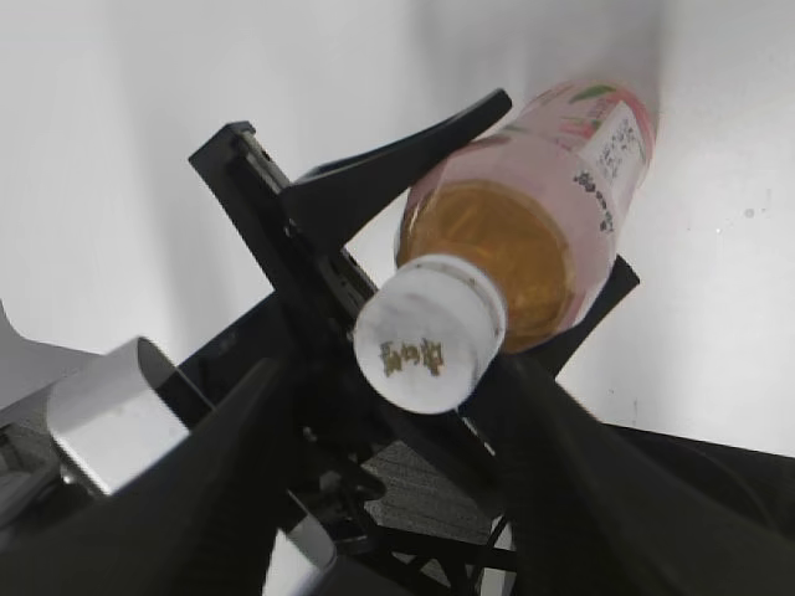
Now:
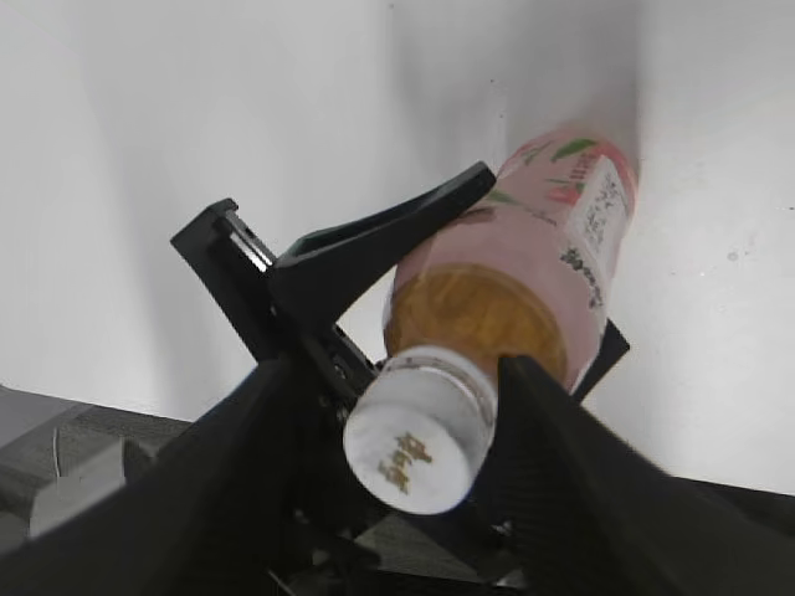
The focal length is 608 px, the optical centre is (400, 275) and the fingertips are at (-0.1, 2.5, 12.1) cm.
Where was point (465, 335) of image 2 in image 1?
[476, 247]
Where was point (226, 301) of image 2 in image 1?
[240, 217]
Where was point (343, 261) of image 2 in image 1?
[356, 182]
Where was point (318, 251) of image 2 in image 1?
[333, 171]
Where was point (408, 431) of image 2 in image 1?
[416, 324]
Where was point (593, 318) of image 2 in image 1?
[603, 241]
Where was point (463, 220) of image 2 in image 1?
[478, 145]
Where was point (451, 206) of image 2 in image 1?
[466, 129]
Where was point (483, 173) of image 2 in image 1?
[500, 95]
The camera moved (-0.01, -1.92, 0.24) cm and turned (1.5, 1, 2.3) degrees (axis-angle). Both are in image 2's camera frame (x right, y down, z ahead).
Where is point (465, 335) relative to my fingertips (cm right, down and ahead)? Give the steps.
Same point in image 1: (476, 247)
Lens distortion: small
With the camera's turn undone = (476, 247) rotated by (-1.5, -1, -2.3) degrees = (464, 260)
Parallax in y = 260 - 335 = -75 px
Pixels from centre = 260 - 275 = -15 px
Depth = (focal length · move down - pixels from centre · move ahead) / parallax = (608 · (-1.92) - (-15) · 0.24) / (-75) = (-1167.36 - (-3.6)) / (-75) = -1163.76 / (-75) = 15.5 cm
Right of the camera = (x - centre x) · depth / focal length = (465 - 400) · 15.5 / 608 = 1.7 cm
Down from the camera = (y - centre y) · depth / focal length = (335 - 275) · 15.5 / 608 = 1.5 cm
From the fingertips = (right, down, depth) - fingertips = (1.7, 1.5, 15.5) - (-0.1, 2.5, 12.1) = (1.8, -1.0, 3.4) cm
Between the fingers? no
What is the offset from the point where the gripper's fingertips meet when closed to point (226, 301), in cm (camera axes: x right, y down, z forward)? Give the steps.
Same point in image 1: (240, 217)
Lens distortion: small
With the camera's turn undone = (240, 217) rotated by (-1.5, -1, -2.3) degrees = (227, 239)
Parallax in y = 239 - 301 = -62 px
Pixels from centre = 239 - 275 = -36 px
Depth = (focal length · move down - pixels from centre · move ahead) / parallax = (608 · (-1.92) - (-36) · 0.24) / (-62) = (-1167.36 - (-8.64)) / (-62) = -1158.72 / (-62) = 18.7 cm
Right of the camera = (x - centre x) · depth / focal length = (226 - 400) · 18.7 / 608 = -5.4 cm
Down from the camera = (y - centre y) · depth / focal length = (301 - 275) · 18.7 / 608 = 0.8 cm
From the fingertips = (right, down, depth) - fingertips = (-5.4, 0.8, 18.7) - (-0.1, 2.5, 12.1) = (-5.3, -1.7, 6.6) cm
Between the fingers? no
